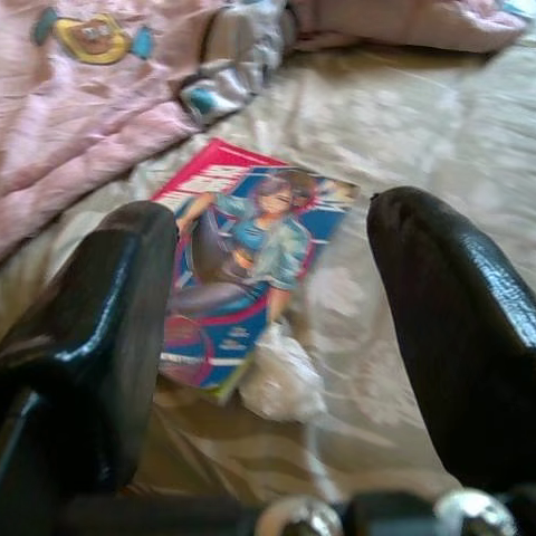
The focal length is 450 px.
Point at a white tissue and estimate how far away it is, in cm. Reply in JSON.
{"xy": [283, 388], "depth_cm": 26.4}
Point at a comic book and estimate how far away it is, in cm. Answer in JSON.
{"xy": [257, 217], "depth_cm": 35.4}
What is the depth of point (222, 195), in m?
0.370
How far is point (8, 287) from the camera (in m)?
0.338
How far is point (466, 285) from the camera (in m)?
0.063
